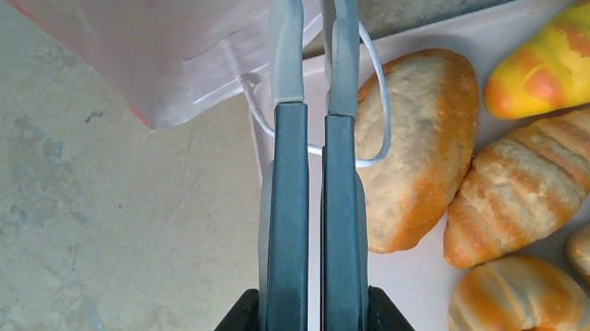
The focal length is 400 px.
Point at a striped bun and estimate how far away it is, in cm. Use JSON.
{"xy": [526, 184], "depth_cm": 24.5}
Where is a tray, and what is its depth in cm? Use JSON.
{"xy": [417, 279], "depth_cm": 30.2}
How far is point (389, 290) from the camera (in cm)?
30.6
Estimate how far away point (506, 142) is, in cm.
26.2
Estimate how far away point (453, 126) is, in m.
0.251
